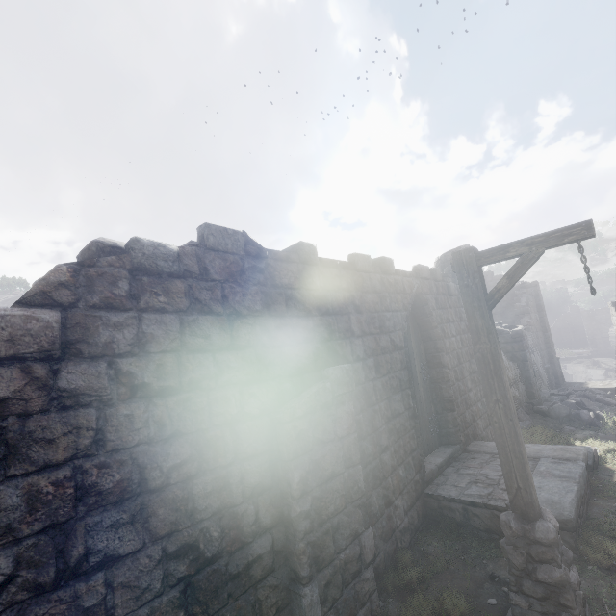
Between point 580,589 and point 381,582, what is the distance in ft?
8.22

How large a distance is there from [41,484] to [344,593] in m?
3.61

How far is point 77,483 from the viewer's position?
2.42 m

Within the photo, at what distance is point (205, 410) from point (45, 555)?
58.8 inches

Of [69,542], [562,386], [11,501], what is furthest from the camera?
[562,386]

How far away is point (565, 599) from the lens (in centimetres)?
350

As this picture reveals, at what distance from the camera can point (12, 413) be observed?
7.36 feet

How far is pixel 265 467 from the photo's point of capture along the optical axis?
3641 mm

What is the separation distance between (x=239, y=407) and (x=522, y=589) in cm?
411

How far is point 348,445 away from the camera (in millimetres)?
4371

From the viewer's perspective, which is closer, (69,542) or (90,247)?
(69,542)

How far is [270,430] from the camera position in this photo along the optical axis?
3.81 meters

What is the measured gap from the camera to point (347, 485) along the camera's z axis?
4219 millimetres

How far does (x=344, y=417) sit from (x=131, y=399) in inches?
108

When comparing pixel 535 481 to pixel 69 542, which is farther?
pixel 535 481

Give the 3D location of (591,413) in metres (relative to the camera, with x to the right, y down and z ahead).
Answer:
(10.80, 4.02, 11.73)

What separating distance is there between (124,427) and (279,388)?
5.96ft

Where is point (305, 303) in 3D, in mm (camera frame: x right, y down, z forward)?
(-37, -66, 4676)

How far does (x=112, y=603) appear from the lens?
7.91 ft

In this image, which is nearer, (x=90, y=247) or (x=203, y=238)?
(x=90, y=247)

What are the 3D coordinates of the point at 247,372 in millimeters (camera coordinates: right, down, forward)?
(-731, 790, 3744)

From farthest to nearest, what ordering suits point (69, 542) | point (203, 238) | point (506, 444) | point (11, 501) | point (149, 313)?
point (506, 444) → point (203, 238) → point (149, 313) → point (69, 542) → point (11, 501)

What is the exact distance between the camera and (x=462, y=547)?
5383mm
